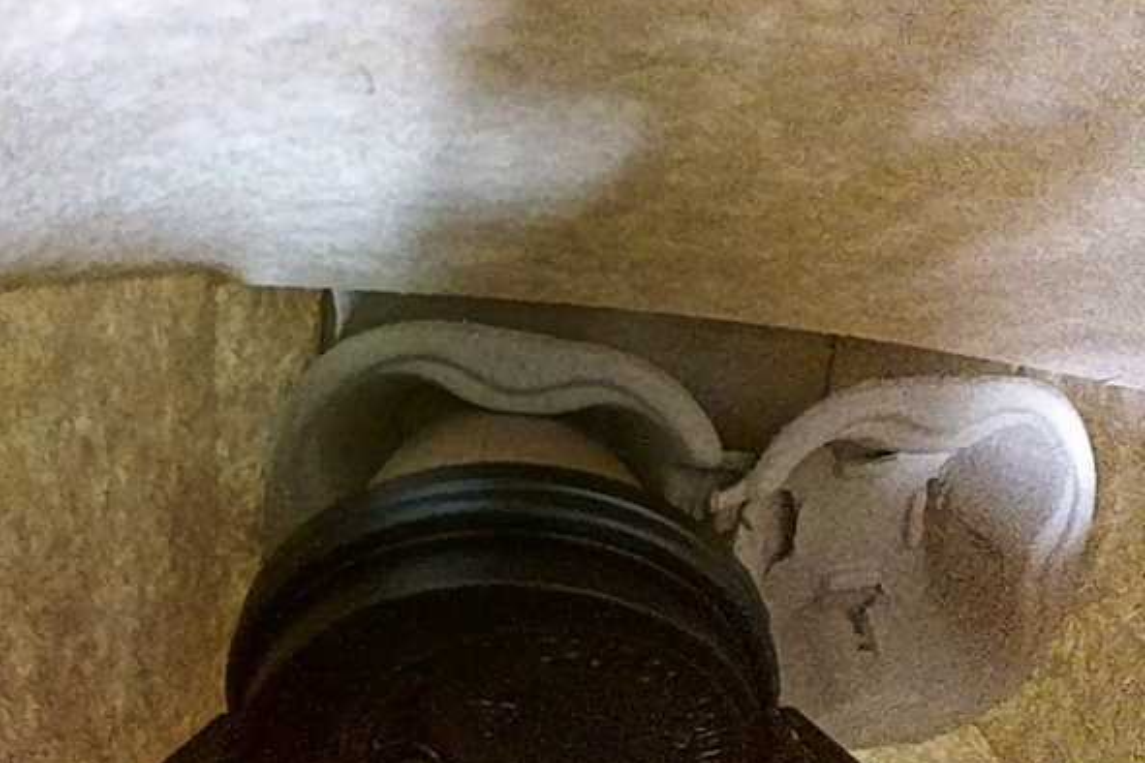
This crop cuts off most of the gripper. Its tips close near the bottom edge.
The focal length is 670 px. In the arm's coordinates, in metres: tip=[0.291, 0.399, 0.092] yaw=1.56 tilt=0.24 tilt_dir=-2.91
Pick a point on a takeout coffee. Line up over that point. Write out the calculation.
Takeout coffee: pixel (508, 707)
Spot straight below the gripper: (506, 757)
Offset right in the image ≈ 0.001 m
Offset up in the image ≈ 0.018 m
Image right, in the arm's axes = (cos(yaw), sin(yaw)) = (cos(1.56), sin(1.56)) = (0.011, 1.000)
Image up, in the arm's axes = (-sin(yaw), cos(yaw)) = (-1.000, 0.011)
Move = offset right × image right + offset up × image up = 0.001 × (0.011, 1.000) + 0.018 × (-1.000, 0.011) = (-0.018, 0.001) m
Goal = tip + move = (0.291, 0.399) + (-0.018, 0.001) = (0.273, 0.400) m
Distance to move = √((-0.018)² + 0.001²) = 0.018 m
Already lined up (within 0.02 m)? 0.018 < 0.02, so yes
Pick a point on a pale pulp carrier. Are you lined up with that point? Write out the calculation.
Pale pulp carrier: pixel (932, 535)
Spot straight below the gripper: (506, 757)
Offset right in the image ≈ 0.124 m
Offset up in the image ≈ -0.005 m (measured parallel to the ground, though from here the point appears above the landing spot)
Image right, in the arm's axes = (cos(yaw), sin(yaw)) = (cos(1.56), sin(1.56)) = (0.011, 1.000)
Image up, in the arm's axes = (-sin(yaw), cos(yaw)) = (-1.000, 0.011)
Move = offset right × image right + offset up × image up = 0.124 × (0.011, 1.000) + (-0.005) × (-1.000, 0.011) = (0.006, 0.124) m
Goal = tip + move = (0.291, 0.399) + (0.006, 0.124) = (0.297, 0.523) m
Distance to move = √(0.006² + 0.124²) = 0.124 m
Lined up (within 0.02 m)? 0.124 ≥ 0.02, so no
